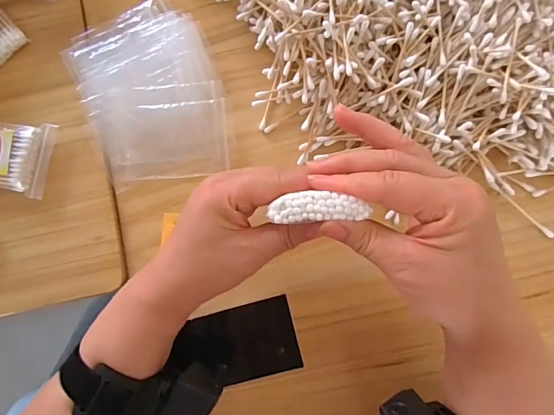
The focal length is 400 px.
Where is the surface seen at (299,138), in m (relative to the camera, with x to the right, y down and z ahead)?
(0.018, -0.064, 0.363)

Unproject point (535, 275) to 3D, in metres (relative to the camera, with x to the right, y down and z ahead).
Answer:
(0.215, 0.056, 0.364)

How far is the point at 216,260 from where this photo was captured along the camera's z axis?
0.247 m

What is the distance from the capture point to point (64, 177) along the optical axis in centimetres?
33.9

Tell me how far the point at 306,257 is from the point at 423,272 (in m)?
0.135

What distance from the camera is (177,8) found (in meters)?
0.358

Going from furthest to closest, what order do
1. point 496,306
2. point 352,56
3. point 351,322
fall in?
point 351,322, point 352,56, point 496,306

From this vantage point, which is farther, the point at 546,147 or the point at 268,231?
the point at 546,147

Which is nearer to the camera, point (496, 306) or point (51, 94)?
point (496, 306)

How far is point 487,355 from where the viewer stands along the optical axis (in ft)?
0.807

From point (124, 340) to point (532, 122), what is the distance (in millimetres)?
350

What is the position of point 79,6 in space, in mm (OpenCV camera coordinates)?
(-189, -192, 355)

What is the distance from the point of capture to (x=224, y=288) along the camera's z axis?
10.12 inches

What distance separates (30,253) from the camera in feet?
1.099

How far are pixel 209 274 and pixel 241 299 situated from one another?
10.8 cm

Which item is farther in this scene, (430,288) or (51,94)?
(51,94)

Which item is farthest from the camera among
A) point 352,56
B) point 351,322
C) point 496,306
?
point 351,322

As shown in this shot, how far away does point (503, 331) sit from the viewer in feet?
0.768

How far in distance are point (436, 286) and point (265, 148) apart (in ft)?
0.623

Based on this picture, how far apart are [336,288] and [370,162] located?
14.9 centimetres

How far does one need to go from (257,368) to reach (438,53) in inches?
11.80

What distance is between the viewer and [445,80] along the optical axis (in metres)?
0.332

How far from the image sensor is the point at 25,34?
342 millimetres
